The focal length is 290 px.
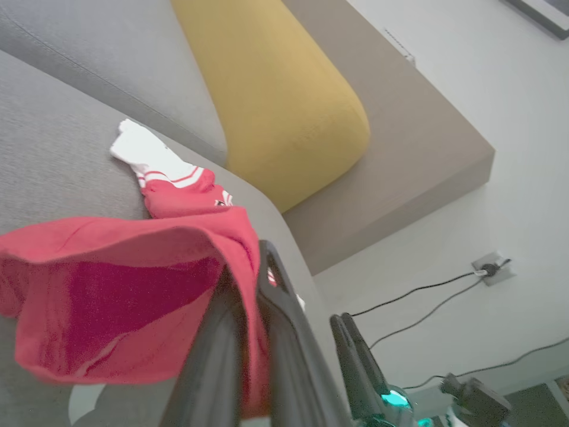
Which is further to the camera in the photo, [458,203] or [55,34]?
[458,203]

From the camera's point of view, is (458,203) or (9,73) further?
(458,203)

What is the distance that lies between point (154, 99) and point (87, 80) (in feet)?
0.480

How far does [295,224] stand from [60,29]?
772 mm

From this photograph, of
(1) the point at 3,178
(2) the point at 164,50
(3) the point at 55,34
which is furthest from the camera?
(2) the point at 164,50

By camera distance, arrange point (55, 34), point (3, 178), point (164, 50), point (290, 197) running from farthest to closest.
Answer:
point (290, 197) > point (164, 50) > point (55, 34) > point (3, 178)

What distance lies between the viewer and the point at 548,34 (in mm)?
1010

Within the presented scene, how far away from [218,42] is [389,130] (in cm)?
58.8

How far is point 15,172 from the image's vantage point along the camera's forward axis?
209 mm

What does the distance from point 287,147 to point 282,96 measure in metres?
0.129

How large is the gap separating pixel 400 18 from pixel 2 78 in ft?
4.600

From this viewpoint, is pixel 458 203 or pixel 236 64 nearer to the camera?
pixel 236 64

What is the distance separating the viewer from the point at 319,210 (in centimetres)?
96.8

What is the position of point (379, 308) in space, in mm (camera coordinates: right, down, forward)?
(336, 339, 1058)

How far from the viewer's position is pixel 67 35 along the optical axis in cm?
45.2

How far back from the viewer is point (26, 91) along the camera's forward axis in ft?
0.899

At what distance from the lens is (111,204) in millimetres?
278

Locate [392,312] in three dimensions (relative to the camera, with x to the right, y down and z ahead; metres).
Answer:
(0.376, 0.347, 1.039)

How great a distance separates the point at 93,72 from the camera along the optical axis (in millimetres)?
482

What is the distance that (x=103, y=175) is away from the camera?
29.3 centimetres

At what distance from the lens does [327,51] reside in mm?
1058

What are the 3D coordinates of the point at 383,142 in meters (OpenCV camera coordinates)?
(0.294, -0.212, 0.910)

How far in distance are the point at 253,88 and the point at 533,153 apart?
88.6 cm
